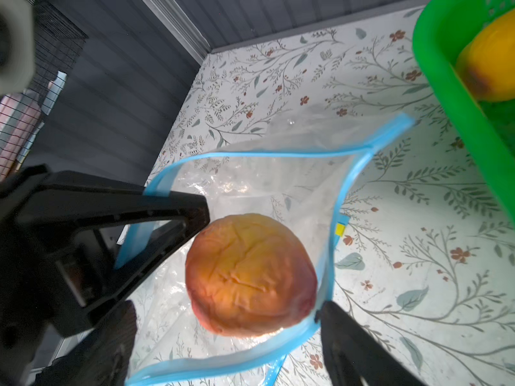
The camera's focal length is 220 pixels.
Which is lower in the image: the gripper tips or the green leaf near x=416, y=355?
the green leaf near x=416, y=355
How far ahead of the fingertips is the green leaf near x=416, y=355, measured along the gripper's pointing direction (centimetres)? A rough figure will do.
6 cm
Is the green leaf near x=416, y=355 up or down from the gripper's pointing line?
down
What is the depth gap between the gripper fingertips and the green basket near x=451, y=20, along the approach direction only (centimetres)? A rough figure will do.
19 cm
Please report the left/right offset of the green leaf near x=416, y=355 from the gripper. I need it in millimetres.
176 mm to the right
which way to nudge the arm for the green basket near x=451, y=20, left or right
right
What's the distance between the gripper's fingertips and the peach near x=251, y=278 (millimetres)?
18 mm
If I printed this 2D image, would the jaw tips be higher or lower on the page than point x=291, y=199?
lower
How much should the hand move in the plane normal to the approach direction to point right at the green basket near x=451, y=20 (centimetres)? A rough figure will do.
21 cm to the right, then 13 cm up
